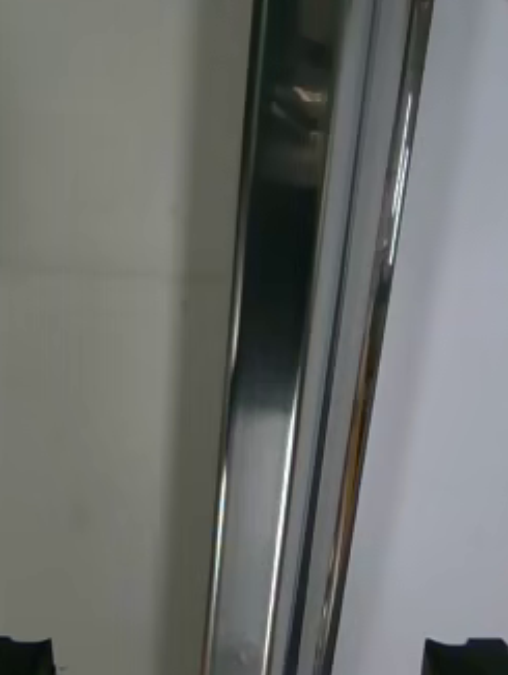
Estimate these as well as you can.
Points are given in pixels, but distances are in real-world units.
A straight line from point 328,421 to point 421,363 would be two centimetres long.
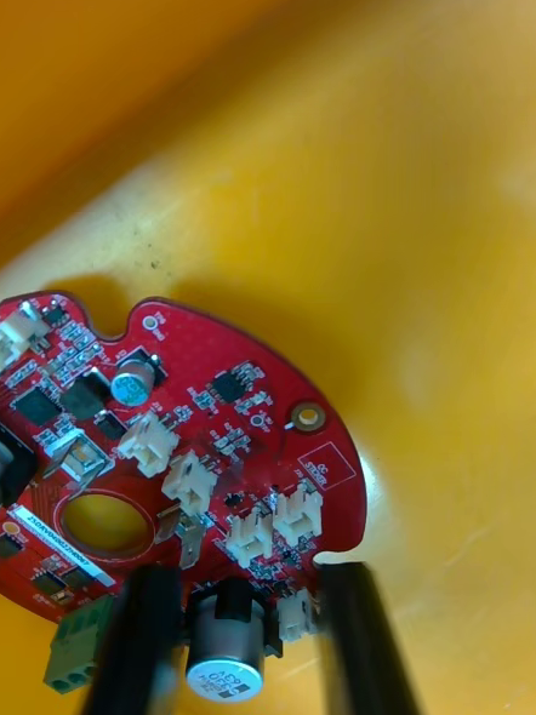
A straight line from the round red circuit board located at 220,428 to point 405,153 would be six centimetres long.
